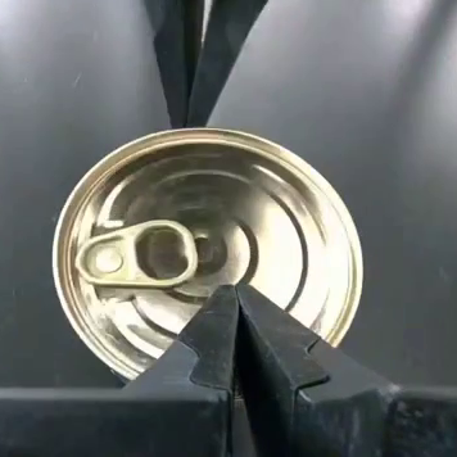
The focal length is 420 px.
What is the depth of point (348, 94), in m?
0.209
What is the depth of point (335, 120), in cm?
19.9
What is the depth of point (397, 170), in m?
0.185
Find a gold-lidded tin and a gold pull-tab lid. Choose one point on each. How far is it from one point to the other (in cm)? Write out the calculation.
Gold-lidded tin: at (213, 180), depth: about 12.7 cm
Gold pull-tab lid: at (108, 262), depth: about 11.5 cm
Difference across the image: about 3.8 cm
Depth difference = 12.7 - 11.5 = 1.2 cm
Total distance = sqrt(difference across the image^2 + depth difference^2) = sqrt(3.8^2 + 1.2^2) = 4.0 cm
